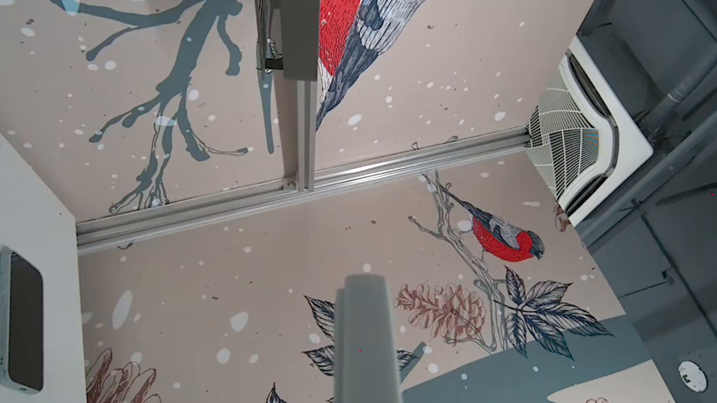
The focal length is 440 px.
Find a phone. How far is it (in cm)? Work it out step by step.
Position in the image: (18, 366)
Edge pixels: (19, 390), (22, 256)
Apparent size = sqrt((22 - 19)^2 + (390 - 256)^2) = 134 px
True size ≈ 15.0 cm
Distance from the camera = focal length * true size / apparent size = 440 * 15.0 / 134 = 49.3 cm
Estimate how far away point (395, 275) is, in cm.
85.2
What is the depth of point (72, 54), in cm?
55.1
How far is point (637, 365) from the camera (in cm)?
80.7
